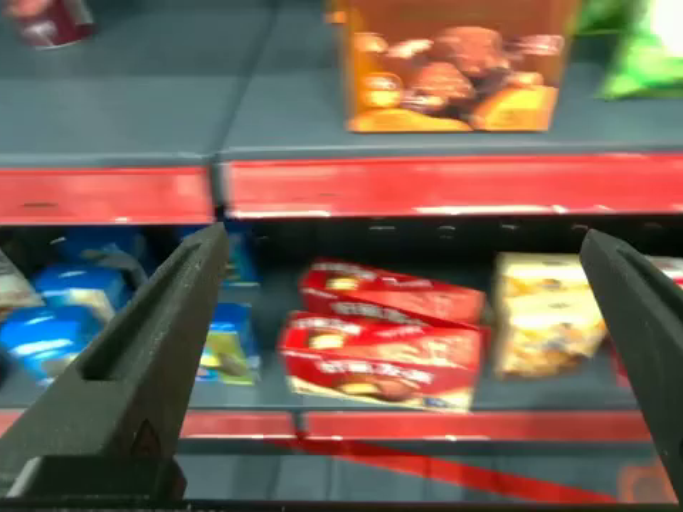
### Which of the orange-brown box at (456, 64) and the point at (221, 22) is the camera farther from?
The point at (221, 22)

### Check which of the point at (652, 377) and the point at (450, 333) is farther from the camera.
The point at (450, 333)

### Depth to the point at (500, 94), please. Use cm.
About 30.3 cm

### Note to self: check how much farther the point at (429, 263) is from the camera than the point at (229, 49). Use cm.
About 22.9 cm

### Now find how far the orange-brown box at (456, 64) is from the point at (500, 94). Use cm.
About 3.8 cm

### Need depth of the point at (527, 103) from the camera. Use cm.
About 30.7 cm

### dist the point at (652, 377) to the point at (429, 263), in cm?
About 54.6 cm

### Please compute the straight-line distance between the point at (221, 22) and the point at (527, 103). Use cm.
About 28.6 cm

